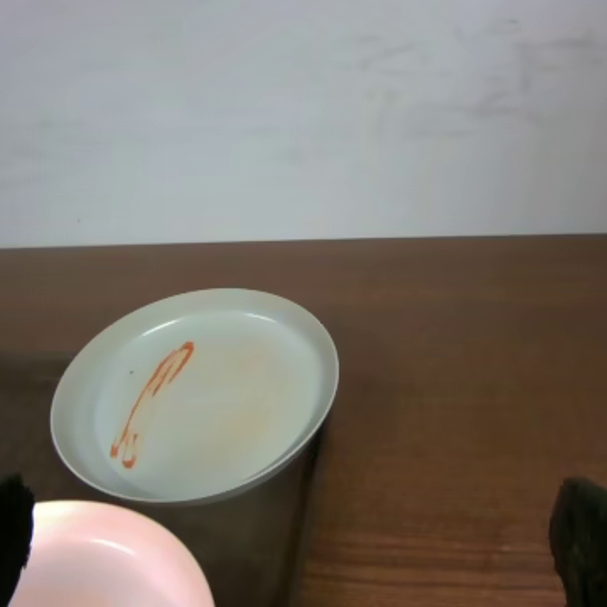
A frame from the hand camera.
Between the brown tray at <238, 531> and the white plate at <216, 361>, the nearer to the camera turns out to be the brown tray.
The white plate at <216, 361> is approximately 19.2 cm in width.
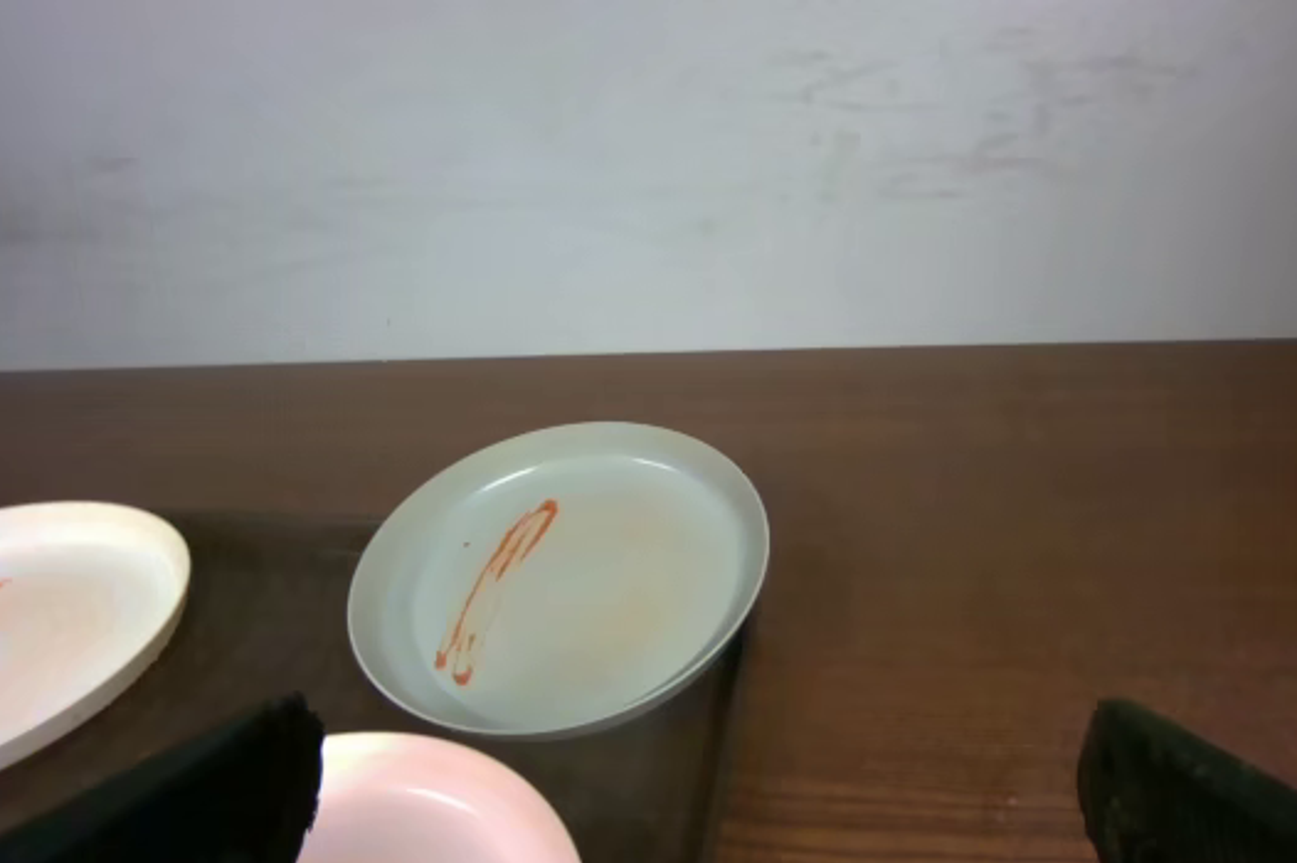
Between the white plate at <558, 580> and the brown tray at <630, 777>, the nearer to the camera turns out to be the brown tray.
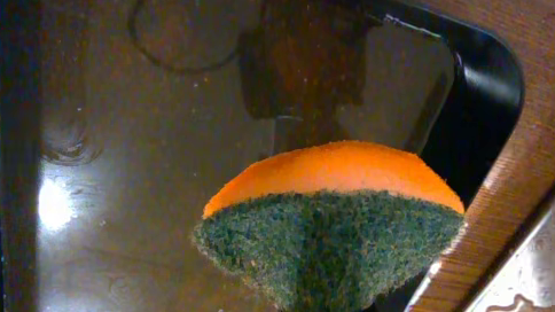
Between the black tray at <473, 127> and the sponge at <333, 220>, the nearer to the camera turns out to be the sponge.
